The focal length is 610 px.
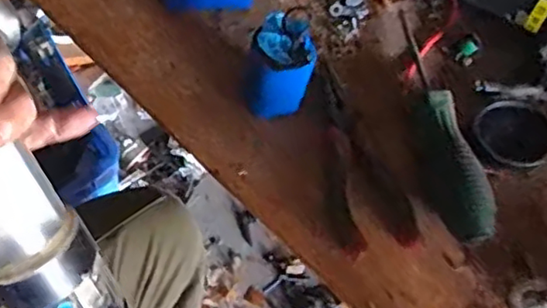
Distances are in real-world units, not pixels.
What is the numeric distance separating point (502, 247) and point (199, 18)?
0.891ft

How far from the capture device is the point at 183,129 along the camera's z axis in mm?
456

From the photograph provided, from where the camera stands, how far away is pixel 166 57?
47.9 cm

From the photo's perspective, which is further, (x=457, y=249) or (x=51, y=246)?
(x=457, y=249)

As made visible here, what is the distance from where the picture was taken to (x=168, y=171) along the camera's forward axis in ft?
4.017

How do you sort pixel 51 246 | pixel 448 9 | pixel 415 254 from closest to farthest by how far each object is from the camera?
pixel 51 246
pixel 415 254
pixel 448 9

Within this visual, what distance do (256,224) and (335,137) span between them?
30.21 inches

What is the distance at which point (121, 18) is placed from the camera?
48.9 centimetres

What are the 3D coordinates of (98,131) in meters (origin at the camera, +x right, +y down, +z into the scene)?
(-0.238, -0.032, 0.809)

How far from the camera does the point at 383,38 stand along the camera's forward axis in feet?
1.678

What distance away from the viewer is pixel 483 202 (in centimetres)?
42.6

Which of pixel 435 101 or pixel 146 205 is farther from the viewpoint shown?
pixel 146 205

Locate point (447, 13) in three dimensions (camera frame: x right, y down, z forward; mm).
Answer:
(133, -111, 532)

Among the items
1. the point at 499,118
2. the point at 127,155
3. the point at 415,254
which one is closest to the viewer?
the point at 415,254

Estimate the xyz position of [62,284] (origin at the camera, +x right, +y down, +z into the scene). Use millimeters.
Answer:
(-96, 60, 266)

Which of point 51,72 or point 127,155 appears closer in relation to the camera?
point 51,72

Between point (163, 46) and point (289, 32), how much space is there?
0.116 m

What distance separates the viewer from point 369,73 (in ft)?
1.622

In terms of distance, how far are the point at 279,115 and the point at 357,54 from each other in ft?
0.283

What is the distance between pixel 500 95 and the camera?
1.620 ft

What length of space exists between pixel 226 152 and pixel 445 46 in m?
0.192

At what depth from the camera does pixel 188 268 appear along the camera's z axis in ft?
2.138

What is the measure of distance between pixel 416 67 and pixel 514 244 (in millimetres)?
147
